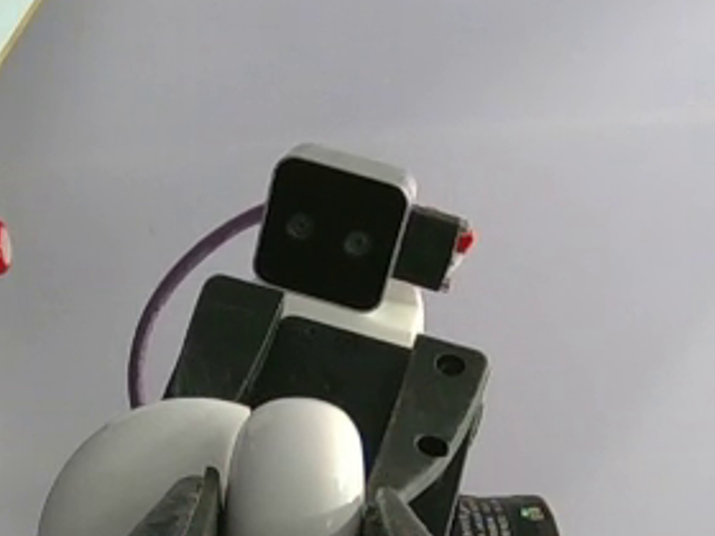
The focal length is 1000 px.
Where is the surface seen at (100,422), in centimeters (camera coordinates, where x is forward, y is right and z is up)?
(74.6, -19.5, -11.8)

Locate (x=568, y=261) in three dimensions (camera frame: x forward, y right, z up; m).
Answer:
(0.788, 0.162, 0.003)

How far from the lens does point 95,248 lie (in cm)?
75.7

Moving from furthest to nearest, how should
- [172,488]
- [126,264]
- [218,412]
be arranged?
[126,264]
[218,412]
[172,488]

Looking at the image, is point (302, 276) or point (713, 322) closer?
point (302, 276)

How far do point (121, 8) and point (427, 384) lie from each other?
59.3cm

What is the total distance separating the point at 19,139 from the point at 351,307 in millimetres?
527

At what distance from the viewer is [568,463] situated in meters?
0.778

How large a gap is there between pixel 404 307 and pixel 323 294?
0.083 ft

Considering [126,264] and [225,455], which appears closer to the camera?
[225,455]

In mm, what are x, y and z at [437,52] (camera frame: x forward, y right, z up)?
(791, 60, 163)

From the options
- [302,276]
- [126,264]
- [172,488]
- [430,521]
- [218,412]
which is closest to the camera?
[172,488]

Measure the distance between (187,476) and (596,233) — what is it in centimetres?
67.6

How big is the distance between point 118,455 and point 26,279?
2.085 feet

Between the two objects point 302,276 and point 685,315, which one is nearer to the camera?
point 302,276

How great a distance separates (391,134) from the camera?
784mm

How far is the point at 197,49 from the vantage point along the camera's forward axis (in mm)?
776

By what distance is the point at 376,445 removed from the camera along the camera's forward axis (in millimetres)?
257

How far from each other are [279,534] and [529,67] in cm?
70.9

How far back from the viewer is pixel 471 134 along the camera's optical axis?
0.789m

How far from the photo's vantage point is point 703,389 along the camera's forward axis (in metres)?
0.790

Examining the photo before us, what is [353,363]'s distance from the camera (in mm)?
278

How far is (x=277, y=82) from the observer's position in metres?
0.779
